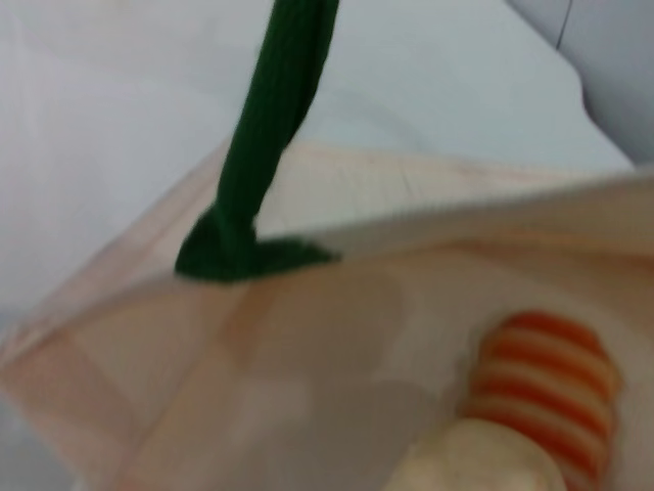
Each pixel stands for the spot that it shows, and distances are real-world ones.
Please give distance of pixel 162,255 from pixel 544,54.
Answer: 33.1 cm.
Compare pixel 162,255 with pixel 544,54: which one is closer to the camera?
Answer: Pixel 162,255.
How far do you reckon pixel 388,183 is from pixel 415,177?
Answer: 1.9 cm.
distance from pixel 497,97 to pixel 409,70?
Answer: 7.2 cm.
If you measured from the camera, would pixel 578,67 or pixel 388,183 be closer?
Answer: Pixel 388,183.
Is the gap between the camera and pixel 409,70 smaller than 100 cm? True or false?
Answer: True.
What distance is pixel 415,177 from the camera at?
Answer: 41.2 cm.
How far does pixel 497,97 lie from the point of view of this shot?
Answer: 46.2 cm.
